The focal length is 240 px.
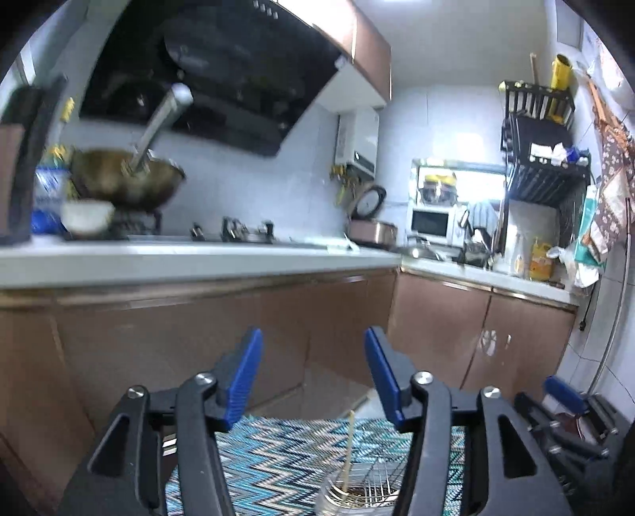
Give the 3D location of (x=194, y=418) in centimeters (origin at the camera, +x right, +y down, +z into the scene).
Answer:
(-3.8, 4.8, 5.9)

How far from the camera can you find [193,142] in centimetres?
78.5

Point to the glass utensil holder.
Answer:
[336, 497]

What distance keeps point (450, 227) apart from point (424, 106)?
982mm

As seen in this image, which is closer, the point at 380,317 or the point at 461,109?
the point at 380,317

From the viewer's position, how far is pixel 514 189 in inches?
37.22

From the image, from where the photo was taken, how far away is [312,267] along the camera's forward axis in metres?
0.572

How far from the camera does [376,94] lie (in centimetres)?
102.5

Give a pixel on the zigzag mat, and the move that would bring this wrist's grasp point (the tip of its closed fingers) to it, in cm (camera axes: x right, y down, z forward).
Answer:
(278, 457), offset (-6.2, 30.0, 19.9)

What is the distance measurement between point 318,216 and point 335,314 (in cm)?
85.7

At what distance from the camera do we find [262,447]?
346 mm

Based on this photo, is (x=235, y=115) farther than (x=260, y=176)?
No

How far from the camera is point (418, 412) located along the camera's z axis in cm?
6.9

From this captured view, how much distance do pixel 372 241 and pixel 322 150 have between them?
639mm

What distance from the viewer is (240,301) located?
1.434 feet

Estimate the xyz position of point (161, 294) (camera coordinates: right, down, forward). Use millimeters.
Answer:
(-229, 42, 314)

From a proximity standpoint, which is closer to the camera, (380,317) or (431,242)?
(380,317)

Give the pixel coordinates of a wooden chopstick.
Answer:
[348,453]

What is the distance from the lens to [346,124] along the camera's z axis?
136.2 cm

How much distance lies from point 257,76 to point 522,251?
5.199ft
